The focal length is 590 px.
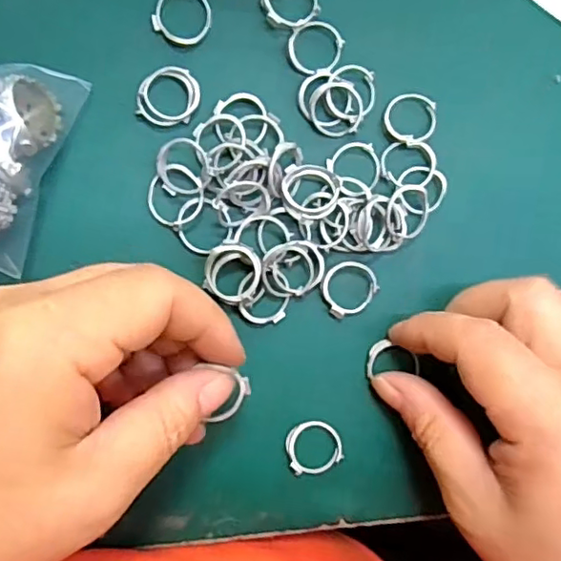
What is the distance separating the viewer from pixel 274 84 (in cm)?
23.1

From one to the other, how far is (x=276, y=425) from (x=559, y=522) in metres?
0.101

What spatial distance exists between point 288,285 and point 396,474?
89 millimetres

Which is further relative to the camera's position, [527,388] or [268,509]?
[268,509]

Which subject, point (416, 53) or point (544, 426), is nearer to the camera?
point (544, 426)

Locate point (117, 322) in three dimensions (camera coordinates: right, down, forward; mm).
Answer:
(-42, 11, 151)

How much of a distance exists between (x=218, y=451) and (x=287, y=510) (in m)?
0.037

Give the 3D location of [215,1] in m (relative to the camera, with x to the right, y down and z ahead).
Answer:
(-0.025, -0.108, 0.226)

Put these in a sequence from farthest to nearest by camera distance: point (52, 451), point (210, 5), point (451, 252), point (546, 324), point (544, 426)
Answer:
1. point (451, 252)
2. point (210, 5)
3. point (546, 324)
4. point (544, 426)
5. point (52, 451)

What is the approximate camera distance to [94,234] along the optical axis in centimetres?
22.6

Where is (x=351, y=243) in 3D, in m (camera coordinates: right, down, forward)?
(0.028, -0.015, 0.235)

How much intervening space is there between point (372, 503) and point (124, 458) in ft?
0.407

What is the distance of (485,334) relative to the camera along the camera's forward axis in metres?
0.201

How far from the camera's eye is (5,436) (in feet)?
0.443

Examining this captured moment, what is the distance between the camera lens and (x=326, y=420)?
237 millimetres

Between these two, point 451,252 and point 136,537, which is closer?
point 136,537

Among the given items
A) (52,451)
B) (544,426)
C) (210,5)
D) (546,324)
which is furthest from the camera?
(210,5)

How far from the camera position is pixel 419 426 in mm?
220

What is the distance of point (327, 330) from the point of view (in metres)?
0.238

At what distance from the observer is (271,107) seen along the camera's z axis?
231mm

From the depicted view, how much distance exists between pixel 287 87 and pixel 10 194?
0.365ft

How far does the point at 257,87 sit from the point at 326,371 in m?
0.116

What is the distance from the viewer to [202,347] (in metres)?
0.181
